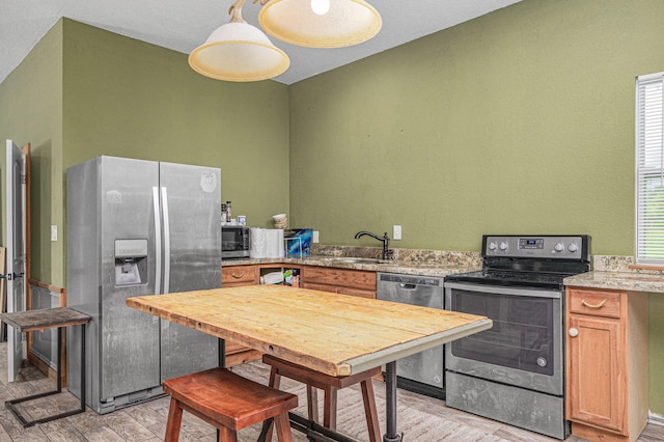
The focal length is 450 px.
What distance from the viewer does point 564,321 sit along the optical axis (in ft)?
8.22

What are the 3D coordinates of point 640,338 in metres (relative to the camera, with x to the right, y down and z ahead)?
(1.77, 0.68, 2.57)

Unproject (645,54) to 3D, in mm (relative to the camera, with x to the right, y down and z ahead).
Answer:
(1917, -1017, 2736)

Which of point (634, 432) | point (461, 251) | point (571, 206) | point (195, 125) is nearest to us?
point (634, 432)

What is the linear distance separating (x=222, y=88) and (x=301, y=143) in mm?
1023

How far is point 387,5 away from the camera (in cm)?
333

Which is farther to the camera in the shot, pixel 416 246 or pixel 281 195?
pixel 281 195

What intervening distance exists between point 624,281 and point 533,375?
71 centimetres

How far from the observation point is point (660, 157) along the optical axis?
2.74 metres

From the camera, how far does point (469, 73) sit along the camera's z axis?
3.57 metres

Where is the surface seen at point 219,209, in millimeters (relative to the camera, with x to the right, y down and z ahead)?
(-915, -97, 3643)

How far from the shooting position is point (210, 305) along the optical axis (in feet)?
6.36

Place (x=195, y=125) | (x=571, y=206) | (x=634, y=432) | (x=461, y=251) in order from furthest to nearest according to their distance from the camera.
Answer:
(x=195, y=125), (x=461, y=251), (x=571, y=206), (x=634, y=432)

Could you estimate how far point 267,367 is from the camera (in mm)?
3846

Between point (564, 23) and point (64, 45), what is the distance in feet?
12.2

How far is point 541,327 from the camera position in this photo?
2.56 m

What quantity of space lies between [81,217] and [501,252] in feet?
10.00

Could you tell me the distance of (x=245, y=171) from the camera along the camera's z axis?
4.74m

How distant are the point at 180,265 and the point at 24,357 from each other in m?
2.05

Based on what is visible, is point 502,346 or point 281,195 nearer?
point 502,346

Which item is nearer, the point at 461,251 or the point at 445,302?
the point at 445,302

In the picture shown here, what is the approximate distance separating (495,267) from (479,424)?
1.12 m

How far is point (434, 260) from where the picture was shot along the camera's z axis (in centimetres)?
375
